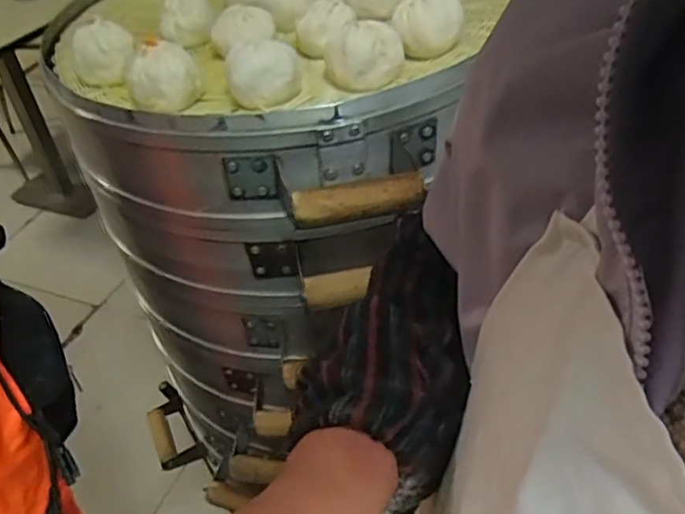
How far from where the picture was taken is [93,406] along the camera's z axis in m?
1.669

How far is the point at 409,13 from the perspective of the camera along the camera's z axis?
1.926 ft

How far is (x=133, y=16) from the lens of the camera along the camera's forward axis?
75.3cm

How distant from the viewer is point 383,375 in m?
0.293

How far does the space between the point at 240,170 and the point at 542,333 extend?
0.373m

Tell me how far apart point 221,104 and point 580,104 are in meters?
0.421

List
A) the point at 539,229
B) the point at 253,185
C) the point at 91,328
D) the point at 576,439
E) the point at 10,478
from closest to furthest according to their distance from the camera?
1. the point at 576,439
2. the point at 539,229
3. the point at 253,185
4. the point at 10,478
5. the point at 91,328

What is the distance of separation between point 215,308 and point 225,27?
286mm

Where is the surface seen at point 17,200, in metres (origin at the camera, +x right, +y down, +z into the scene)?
(-1.212, -0.209, 2.345)

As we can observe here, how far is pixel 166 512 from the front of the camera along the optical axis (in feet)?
4.538

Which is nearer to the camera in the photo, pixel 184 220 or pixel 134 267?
pixel 184 220

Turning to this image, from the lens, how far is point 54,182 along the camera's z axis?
7.540 feet

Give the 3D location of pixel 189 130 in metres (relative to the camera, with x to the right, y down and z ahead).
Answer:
(-0.126, -0.105, 0.521)

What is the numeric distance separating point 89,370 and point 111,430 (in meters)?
0.183

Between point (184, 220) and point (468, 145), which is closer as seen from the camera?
point (468, 145)

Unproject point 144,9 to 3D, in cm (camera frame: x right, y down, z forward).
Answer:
(-23.9, -29.9, 76.3)

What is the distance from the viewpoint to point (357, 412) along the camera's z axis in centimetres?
27.7

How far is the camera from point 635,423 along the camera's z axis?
16.2 centimetres

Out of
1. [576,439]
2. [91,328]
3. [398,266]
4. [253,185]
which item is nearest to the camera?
[576,439]

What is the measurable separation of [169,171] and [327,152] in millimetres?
141

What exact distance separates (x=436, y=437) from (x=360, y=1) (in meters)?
0.522

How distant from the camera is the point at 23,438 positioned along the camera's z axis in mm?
632

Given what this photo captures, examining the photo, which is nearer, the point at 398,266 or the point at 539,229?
the point at 539,229
